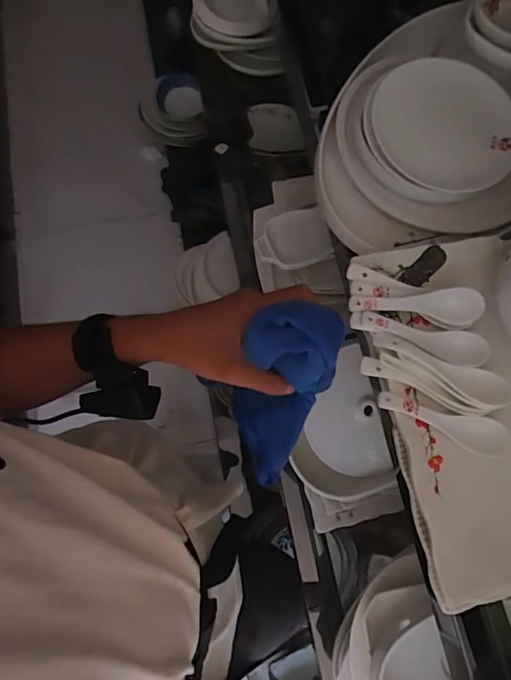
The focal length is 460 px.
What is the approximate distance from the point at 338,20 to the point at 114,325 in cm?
84.4

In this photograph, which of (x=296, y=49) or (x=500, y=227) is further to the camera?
(x=296, y=49)

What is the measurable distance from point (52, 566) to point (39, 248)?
1.777 metres

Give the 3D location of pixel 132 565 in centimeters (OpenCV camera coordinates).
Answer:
(-8.9, 16.3, 33.3)

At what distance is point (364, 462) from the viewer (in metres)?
0.712

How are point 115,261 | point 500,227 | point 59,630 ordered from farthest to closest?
point 115,261 → point 500,227 → point 59,630

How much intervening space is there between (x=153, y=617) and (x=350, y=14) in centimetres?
101.9

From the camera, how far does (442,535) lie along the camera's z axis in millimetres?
411

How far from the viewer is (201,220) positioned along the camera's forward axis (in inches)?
59.97

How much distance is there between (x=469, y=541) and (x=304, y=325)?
272 millimetres

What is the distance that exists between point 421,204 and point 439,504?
1.094 feet

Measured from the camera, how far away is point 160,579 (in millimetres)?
354

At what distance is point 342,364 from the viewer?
711 mm

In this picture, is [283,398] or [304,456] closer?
[283,398]

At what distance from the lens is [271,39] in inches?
38.77

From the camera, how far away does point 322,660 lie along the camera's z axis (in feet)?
3.476

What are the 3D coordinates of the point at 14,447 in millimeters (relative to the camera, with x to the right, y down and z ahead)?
(-159, 71, 304)

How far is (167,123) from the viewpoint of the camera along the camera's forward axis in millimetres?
1581

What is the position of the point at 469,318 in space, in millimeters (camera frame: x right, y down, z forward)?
(212, -21, 458)

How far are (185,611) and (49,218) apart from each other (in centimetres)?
175.1

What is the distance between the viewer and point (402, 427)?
44.0 centimetres

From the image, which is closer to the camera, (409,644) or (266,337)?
(266,337)

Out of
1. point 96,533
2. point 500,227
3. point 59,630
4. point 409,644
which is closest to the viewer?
point 59,630
